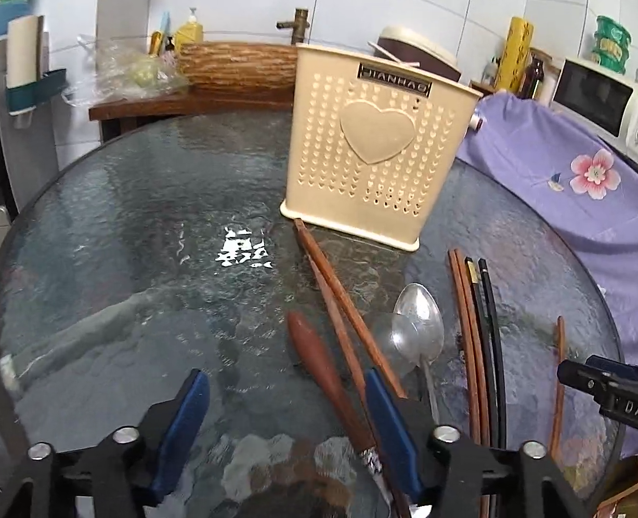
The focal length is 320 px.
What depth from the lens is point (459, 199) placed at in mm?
434

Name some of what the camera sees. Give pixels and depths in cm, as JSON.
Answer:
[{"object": "wooden-handled spoon", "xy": [331, 382], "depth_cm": 15.8}]

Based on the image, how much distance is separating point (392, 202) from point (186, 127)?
0.399 meters

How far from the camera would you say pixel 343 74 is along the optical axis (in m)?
0.206

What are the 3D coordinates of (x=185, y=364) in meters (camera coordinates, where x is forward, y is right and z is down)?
(0.160, -0.074, 0.058)

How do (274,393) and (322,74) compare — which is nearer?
(274,393)

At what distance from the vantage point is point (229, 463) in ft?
0.405

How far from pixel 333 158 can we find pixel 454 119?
0.104 metres

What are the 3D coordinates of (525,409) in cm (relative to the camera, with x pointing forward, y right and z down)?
(17.4, 15.1, 10.1)

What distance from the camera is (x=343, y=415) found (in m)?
0.147

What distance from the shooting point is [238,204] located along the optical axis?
0.988ft

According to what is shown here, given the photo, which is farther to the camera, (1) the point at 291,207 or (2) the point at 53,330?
(1) the point at 291,207

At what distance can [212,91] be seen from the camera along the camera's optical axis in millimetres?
713

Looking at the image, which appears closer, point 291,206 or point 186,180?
point 291,206

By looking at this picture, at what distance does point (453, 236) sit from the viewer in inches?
13.25

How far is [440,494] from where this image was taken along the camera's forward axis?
5.1 cm

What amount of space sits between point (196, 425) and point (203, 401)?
10 mm

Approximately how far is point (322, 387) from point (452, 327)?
12.1 cm
